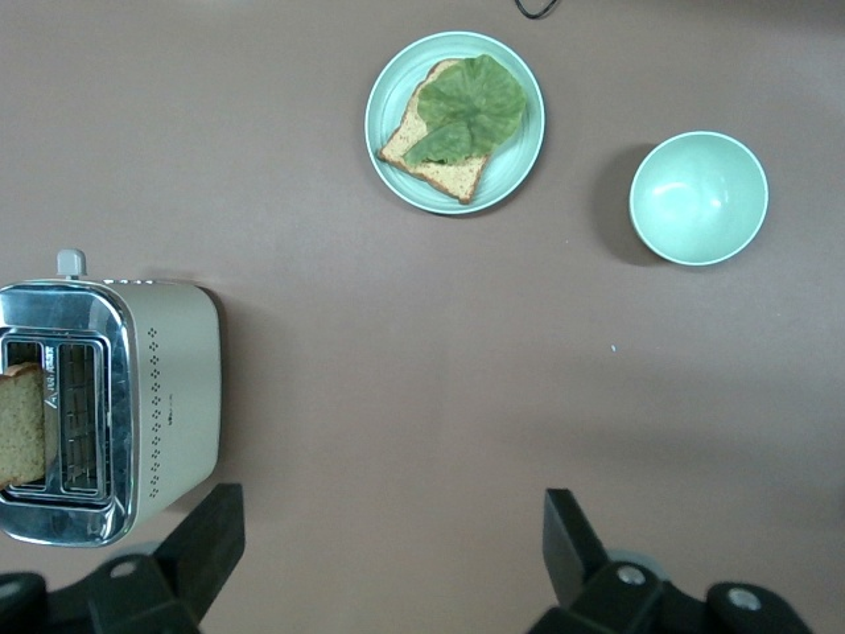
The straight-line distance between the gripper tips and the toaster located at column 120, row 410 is 16.1 inches.
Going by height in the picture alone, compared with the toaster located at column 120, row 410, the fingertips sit lower.
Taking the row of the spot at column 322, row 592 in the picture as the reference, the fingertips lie above it.
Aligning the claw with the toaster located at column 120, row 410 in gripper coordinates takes 10.7 inches to the left and 1.8 inches down.
